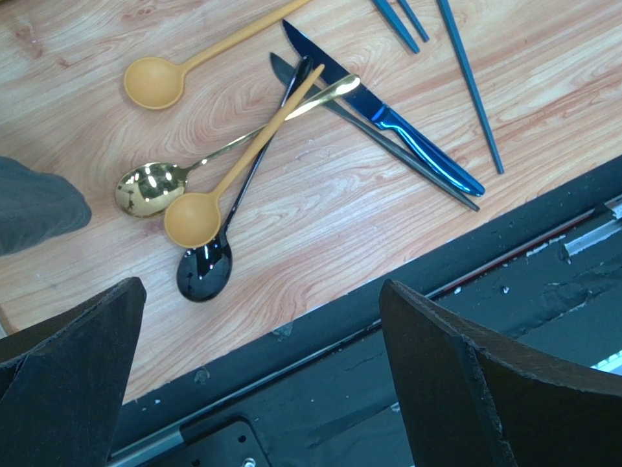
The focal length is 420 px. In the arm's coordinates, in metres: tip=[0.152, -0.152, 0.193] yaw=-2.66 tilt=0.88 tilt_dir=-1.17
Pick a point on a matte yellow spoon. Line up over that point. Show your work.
Matte yellow spoon: at (194, 216)
Spot straight below the gripper: (240, 261)
Error right in the picture ≈ -0.037 m
Error up in the picture ≈ 0.035 m
Picture right, in the arm's axes = (cos(yaw), sin(yaw)) = (cos(-2.66), sin(-2.66)) = (-0.886, -0.463)
Picture up, in the arm's axes = (-sin(yaw), cos(yaw)) = (0.463, -0.886)
Move = error right · picture right + error up · picture up = -0.037 · (-0.886, -0.463) + 0.035 · (0.463, -0.886) = (0.049, -0.014) m
Target = tip + move = (0.152, -0.152) + (0.049, -0.014) = (0.201, -0.166) m
Length of the move = √(0.049² + (-0.014)²) = 0.051 m
Lined up before moving (within 0.02 m)? 0.051 ≥ 0.02, so no
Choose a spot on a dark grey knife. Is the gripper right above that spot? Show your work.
Dark grey knife: at (284, 70)
Spot straight below the gripper: (240, 261)
Error right in the picture ≈ 0.033 m
Error up in the picture ≈ 0.153 m
Picture right, in the arm's axes = (cos(yaw), sin(yaw)) = (cos(-2.66), sin(-2.66)) = (-0.886, -0.463)
Picture up, in the arm's axes = (-sin(yaw), cos(yaw)) = (0.463, -0.886)
Move = error right · picture right + error up · picture up = 0.033 · (-0.886, -0.463) + 0.153 · (0.463, -0.886) = (0.042, -0.151) m
Target = tip + move = (0.152, -0.152) + (0.042, -0.151) = (0.194, -0.303) m
Length of the move = √(0.042² + (-0.151)²) = 0.157 m
Lined up (within 0.02 m)? 0.157 ≥ 0.02, so no
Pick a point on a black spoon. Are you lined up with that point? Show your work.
Black spoon: at (203, 273)
Spot straight below the gripper: (240, 261)
Error right in the picture ≈ -0.028 m
Error up in the picture ≈ -0.007 m
Picture right, in the arm's axes = (cos(yaw), sin(yaw)) = (cos(-2.66), sin(-2.66)) = (-0.886, -0.463)
Picture up, in the arm's axes = (-sin(yaw), cos(yaw)) = (0.463, -0.886)
Move = error right · picture right + error up · picture up = -0.028 · (-0.886, -0.463) + (-0.007) · (0.463, -0.886) = (0.022, 0.019) m
Target = tip + move = (0.152, -0.152) + (0.022, 0.019) = (0.174, -0.133) m
Length of the move = √(0.022² + 0.019²) = 0.029 m
Lined up (within 0.02 m)? 0.029 ≥ 0.02, so no
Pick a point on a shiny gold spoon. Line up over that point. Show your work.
Shiny gold spoon: at (149, 187)
Spot straight below the gripper: (240, 261)
Error right in the picture ≈ -0.067 m
Error up in the picture ≈ 0.054 m
Picture right, in the arm's axes = (cos(yaw), sin(yaw)) = (cos(-2.66), sin(-2.66)) = (-0.886, -0.463)
Picture up, in the arm's axes = (-sin(yaw), cos(yaw)) = (0.463, -0.886)
Move = error right · picture right + error up · picture up = -0.067 · (-0.886, -0.463) + 0.054 · (0.463, -0.886) = (0.084, -0.017) m
Target = tip + move = (0.152, -0.152) + (0.084, -0.017) = (0.236, -0.169) m
Length of the move = √(0.084² + (-0.017)²) = 0.086 m
Lined up before moving (within 0.02 m)? 0.086 ≥ 0.02, so no
